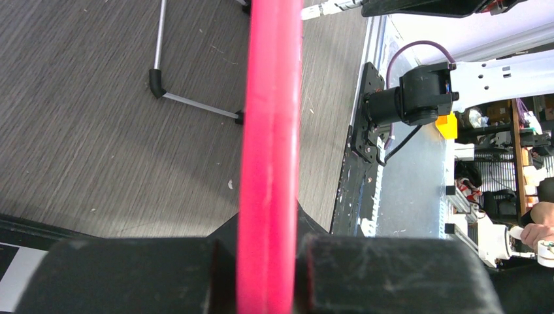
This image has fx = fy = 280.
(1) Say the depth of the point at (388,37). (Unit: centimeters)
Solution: 65.9 centimeters
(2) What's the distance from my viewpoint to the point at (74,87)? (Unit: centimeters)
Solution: 21.9 centimeters
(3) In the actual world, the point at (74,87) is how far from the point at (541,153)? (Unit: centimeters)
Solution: 339.3 centimeters
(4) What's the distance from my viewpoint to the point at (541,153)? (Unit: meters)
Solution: 2.492 meters
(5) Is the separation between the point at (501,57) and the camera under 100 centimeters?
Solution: yes
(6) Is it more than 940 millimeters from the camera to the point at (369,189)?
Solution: no
